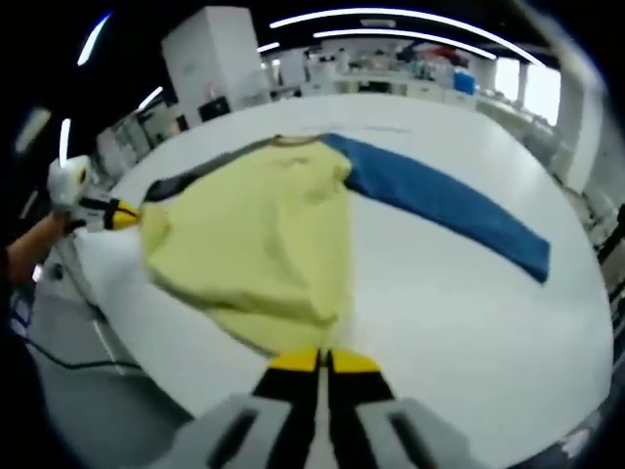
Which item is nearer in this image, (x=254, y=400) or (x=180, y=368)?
(x=254, y=400)

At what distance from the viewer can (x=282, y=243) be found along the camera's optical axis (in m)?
0.186

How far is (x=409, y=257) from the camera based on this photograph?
18.2 cm

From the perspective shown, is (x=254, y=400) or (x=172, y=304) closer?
(x=254, y=400)

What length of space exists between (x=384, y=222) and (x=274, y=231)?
117 millimetres

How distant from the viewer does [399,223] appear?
8.30 inches

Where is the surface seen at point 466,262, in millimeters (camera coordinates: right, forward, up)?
(146, 167, -8)

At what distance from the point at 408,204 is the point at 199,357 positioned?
0.276 m

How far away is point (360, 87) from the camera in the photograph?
353.2cm

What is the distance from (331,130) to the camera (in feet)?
1.383

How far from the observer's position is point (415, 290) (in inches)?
6.36

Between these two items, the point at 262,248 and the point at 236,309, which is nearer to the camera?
the point at 236,309

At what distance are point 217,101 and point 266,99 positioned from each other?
0.814 metres

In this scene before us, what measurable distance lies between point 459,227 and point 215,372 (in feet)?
0.941

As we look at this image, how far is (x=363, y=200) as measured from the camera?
242 mm

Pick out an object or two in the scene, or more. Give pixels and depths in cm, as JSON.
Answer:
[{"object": "grey sleeve", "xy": [181, 183], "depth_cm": 35.7}]

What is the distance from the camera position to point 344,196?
245 mm

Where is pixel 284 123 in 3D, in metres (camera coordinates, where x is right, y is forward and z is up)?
(-0.107, 0.534, 0.402)
